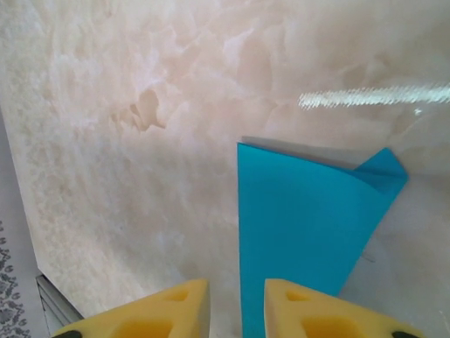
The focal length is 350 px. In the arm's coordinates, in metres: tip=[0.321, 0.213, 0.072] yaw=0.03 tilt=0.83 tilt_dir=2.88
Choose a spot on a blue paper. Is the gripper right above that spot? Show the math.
Blue paper: at (310, 215)
Where the gripper would land: (349, 230)
Gap right in the picture ~ -0.018 m
Gap up in the picture ~ 0.002 m
Picture right, in the arm's axes = (cos(yaw), sin(yaw)) = (cos(0.03), sin(0.03)) = (1.000, 0.030)
Picture up, in the arm's axes = (-sin(yaw), cos(yaw)) = (-0.030, 1.000)
Move = gap right * picture right + gap up * picture up = -0.018 * (1.000, 0.030) + 0.002 * (-0.030, 1.000) = (-0.018, 0.001) m
Goal = tip + move = (0.321, 0.213) + (-0.018, 0.001) = (0.303, 0.214) m
Distance to move = sqrt((-0.018)**2 + 0.001**2) = 0.018 m
Lined up (within 0.02 m)? 0.018 < 0.02, so yes
